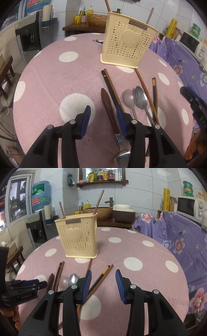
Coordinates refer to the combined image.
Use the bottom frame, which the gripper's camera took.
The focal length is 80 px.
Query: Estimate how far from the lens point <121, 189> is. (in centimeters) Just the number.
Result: 88.0
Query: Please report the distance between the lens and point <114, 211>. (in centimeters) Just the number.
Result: 69.1
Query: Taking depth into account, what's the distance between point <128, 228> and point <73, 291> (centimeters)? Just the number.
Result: 80.2
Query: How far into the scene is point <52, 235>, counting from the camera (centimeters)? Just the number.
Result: 88.6
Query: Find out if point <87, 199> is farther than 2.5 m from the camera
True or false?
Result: False
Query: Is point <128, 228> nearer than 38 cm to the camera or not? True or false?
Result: False
